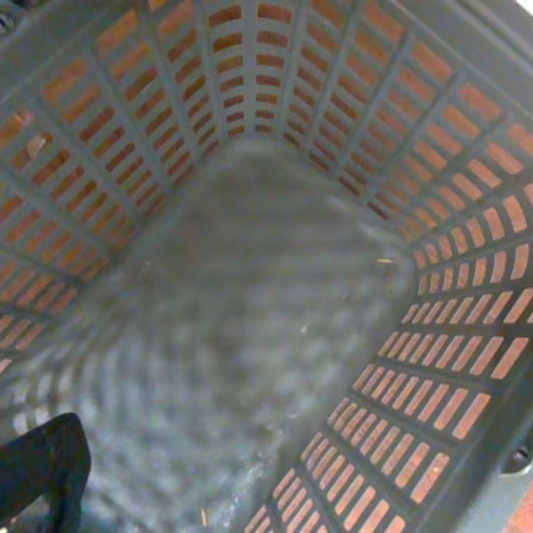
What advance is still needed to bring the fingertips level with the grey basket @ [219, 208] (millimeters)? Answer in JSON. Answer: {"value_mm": 353}
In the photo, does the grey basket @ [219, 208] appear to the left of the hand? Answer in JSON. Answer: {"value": true}
